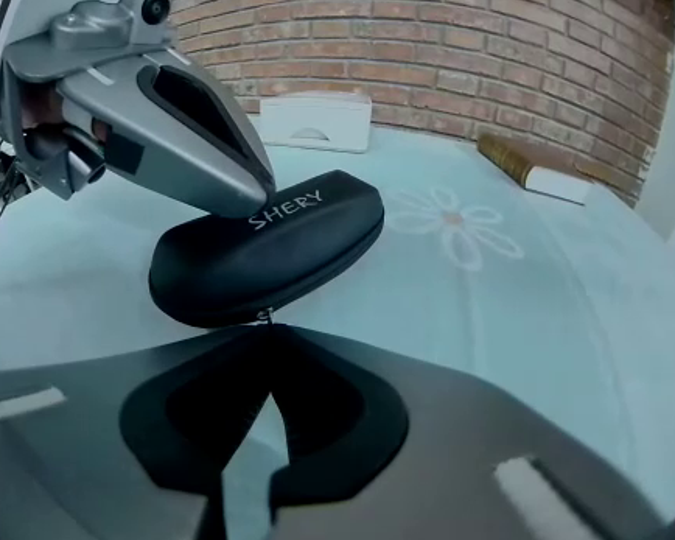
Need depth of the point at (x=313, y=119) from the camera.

approximately 35.7cm

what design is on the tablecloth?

it has a pale flower outline on it.

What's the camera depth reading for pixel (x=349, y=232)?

approximately 14.2cm

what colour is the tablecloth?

light blue

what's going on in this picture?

a robot gripper's camera looks over a table with a dark zip case, a book and a white box near a brick wall, with another gripper reaching in at the left.

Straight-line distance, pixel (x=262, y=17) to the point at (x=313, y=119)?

approximately 53.2cm

